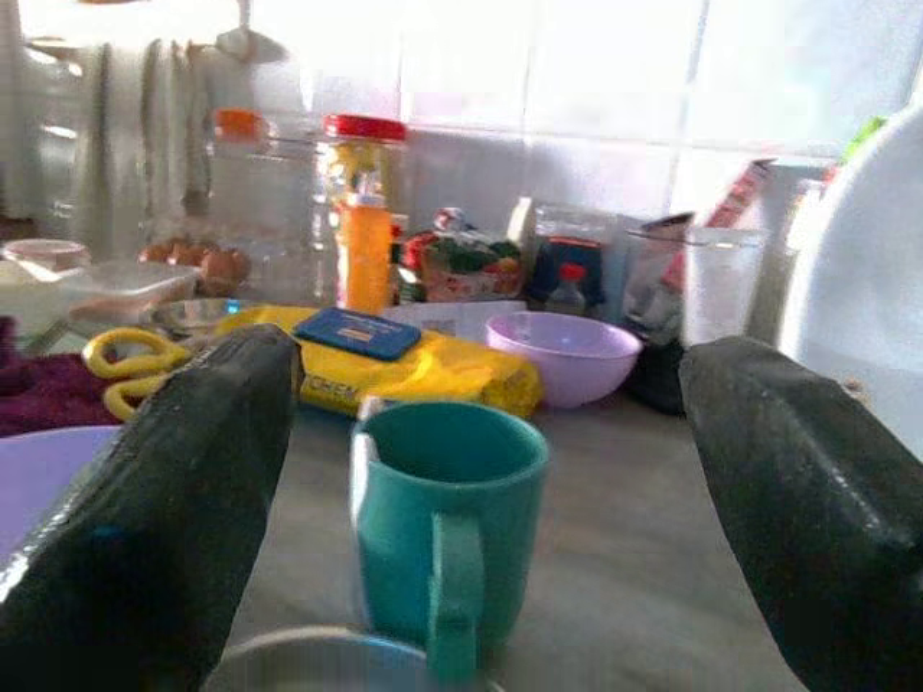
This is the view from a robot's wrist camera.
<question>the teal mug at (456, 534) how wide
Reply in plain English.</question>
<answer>My estimate is 7.1 centimeters.</answer>
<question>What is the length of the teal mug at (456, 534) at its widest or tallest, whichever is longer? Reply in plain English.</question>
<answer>It measures roughly 10.2 centimeters.</answer>
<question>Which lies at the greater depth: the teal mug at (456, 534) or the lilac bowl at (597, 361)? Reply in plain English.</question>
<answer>The lilac bowl is deeper.</answer>
